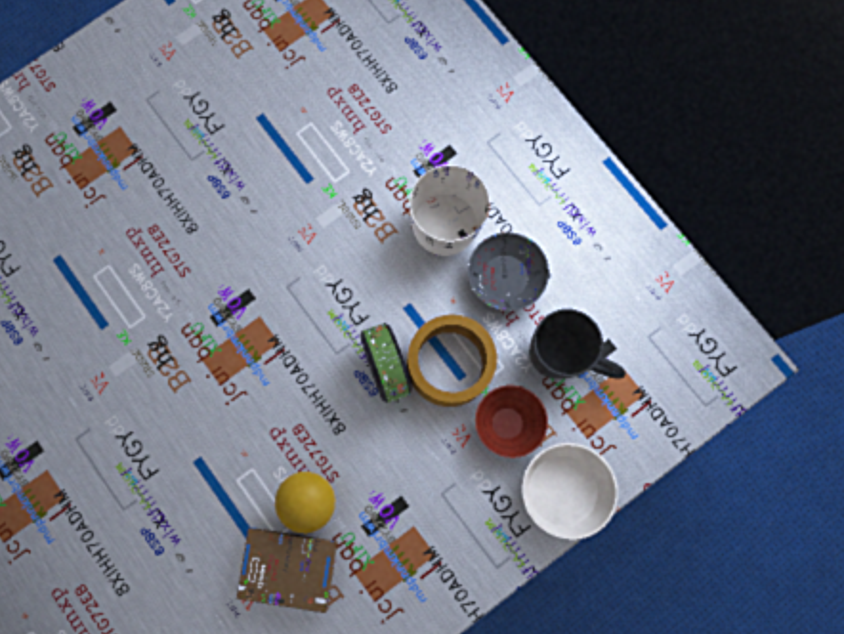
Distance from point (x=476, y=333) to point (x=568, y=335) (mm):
120
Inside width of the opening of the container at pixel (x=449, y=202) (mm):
87
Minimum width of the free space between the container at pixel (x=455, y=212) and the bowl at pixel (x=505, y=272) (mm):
7
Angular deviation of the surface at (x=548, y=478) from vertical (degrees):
90
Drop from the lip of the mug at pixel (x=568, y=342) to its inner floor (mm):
64
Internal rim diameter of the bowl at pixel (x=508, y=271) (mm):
89
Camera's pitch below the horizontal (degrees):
77
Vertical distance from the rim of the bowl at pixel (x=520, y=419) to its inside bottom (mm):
32
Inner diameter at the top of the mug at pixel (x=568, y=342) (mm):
70
